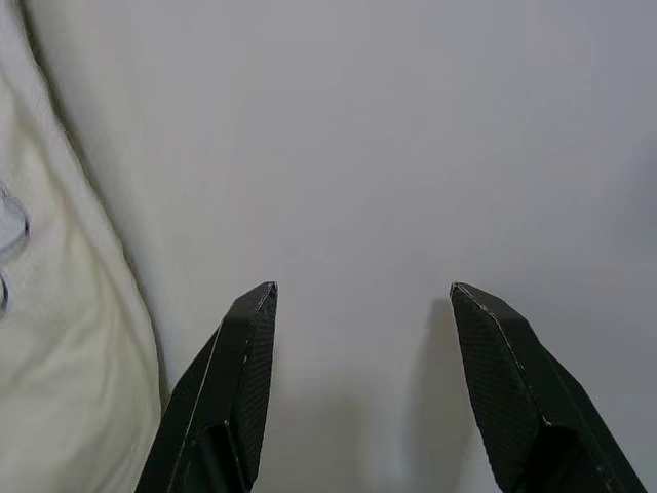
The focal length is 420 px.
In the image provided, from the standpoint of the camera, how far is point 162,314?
0.250 meters

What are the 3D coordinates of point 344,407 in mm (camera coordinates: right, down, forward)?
(5, 65, 161)

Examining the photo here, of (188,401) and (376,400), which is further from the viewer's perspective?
(376,400)

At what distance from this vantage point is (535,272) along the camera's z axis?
0.109m

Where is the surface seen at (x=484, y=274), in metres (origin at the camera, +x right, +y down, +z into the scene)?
(0.042, 0.010, 0.116)

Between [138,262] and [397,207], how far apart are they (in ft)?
0.622

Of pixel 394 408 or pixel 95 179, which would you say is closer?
pixel 394 408

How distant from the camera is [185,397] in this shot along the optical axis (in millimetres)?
72

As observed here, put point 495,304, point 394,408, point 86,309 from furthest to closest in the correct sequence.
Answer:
point 86,309
point 394,408
point 495,304

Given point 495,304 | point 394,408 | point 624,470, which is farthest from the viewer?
point 394,408

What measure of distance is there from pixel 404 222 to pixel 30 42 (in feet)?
0.980

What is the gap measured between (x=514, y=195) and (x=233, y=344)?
0.257ft

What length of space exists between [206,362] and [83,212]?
230 mm

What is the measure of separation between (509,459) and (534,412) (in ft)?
0.046

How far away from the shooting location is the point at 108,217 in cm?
26.5

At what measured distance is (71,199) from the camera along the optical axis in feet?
0.868

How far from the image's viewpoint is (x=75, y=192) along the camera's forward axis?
26.4 cm

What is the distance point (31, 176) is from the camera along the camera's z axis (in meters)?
0.268

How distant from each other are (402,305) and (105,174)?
0.214 meters

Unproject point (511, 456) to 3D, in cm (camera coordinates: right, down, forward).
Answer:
(3.3, 4.0, 7.7)

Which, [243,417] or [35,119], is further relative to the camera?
[35,119]

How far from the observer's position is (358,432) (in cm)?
16.0

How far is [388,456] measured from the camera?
0.153 metres
